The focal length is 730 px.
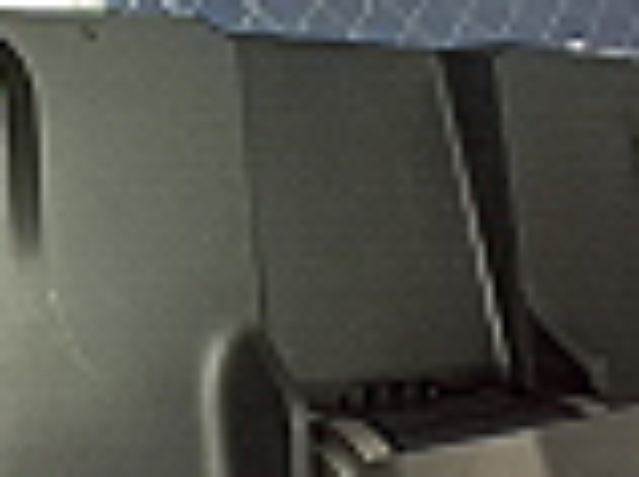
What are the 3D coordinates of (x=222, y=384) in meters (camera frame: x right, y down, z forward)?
(-0.053, 0.080, 0.391)

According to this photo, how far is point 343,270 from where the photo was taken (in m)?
0.486

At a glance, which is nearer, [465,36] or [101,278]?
[101,278]

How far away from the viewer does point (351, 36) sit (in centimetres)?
82.3

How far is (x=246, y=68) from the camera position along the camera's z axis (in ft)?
1.662

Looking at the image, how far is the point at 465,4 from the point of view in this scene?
898 millimetres

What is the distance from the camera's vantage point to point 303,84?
20.56 inches

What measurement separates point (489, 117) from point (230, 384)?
0.908ft

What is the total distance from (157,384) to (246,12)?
494 millimetres

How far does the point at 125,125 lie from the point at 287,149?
0.408 feet

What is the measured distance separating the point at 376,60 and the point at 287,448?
31.1 centimetres

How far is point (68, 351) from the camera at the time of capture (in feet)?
1.196

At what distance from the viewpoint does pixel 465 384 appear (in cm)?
50.3

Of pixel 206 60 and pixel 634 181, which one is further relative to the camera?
pixel 634 181

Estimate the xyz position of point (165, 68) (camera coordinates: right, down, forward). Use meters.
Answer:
(-0.091, -0.100, 0.430)

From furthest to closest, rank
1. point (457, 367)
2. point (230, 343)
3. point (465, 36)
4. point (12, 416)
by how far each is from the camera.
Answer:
point (465, 36) → point (457, 367) → point (230, 343) → point (12, 416)

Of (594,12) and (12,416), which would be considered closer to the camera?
(12,416)

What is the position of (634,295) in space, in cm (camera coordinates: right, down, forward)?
(22.0, 4.2, 55.4)

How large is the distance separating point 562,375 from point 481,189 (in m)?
0.139

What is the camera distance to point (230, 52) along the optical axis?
450 mm

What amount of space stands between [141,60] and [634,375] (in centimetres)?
39.5

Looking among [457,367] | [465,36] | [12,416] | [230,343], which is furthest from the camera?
[465,36]

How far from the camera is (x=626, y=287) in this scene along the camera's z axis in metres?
0.551
